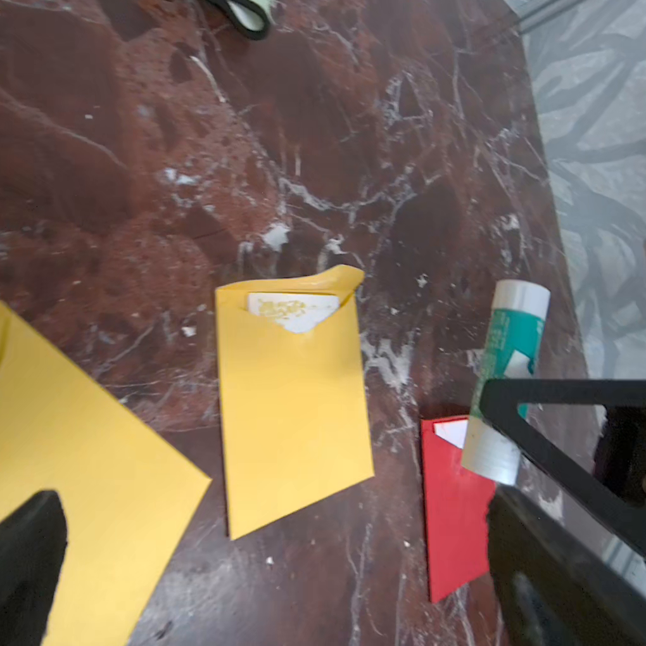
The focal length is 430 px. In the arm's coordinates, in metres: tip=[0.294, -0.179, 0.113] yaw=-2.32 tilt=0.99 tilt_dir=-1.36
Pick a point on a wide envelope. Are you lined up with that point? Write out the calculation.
Wide envelope: at (296, 428)
Spot straight below the gripper: (108, 465)
Gap right in the picture ~ 0.101 m
Gap up in the picture ~ 0.009 m
Picture right, in the arm's axes = (cos(yaw), sin(yaw)) = (cos(-2.32), sin(-2.32)) = (-0.681, -0.732)
Picture up, in the arm's axes = (-sin(yaw), cos(yaw)) = (0.732, -0.681)
Move = gap right * picture right + gap up * picture up = 0.101 * (-0.681, -0.732) + 0.009 * (0.732, -0.681) = (-0.062, -0.080) m
Target = tip + move = (0.294, -0.179) + (-0.062, -0.080) = (0.232, -0.259) m
Distance to move = sqrt((-0.062)**2 + (-0.080)**2) = 0.101 m
Lined up (within 0.02 m)? 0.101 >= 0.02, so no
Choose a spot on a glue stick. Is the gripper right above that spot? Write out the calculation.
Glue stick: at (520, 299)
Spot straight below the gripper: (108, 465)
Gap right in the picture ~ 0.167 m
Gap up in the picture ~ 0.069 m
Picture right, in the arm's axes = (cos(yaw), sin(yaw)) = (cos(-2.32), sin(-2.32)) = (-0.681, -0.732)
Picture up, in the arm's axes = (-sin(yaw), cos(yaw)) = (0.732, -0.681)
Move = gap right * picture right + gap up * picture up = 0.167 * (-0.681, -0.732) + 0.069 * (0.732, -0.681) = (-0.063, -0.169) m
Target = tip + move = (0.294, -0.179) + (-0.063, -0.169) = (0.231, -0.348) m
Distance to move = sqrt((-0.063)**2 + (-0.169)**2) = 0.180 m
Lined up (within 0.02 m)? 0.180 >= 0.02, so no
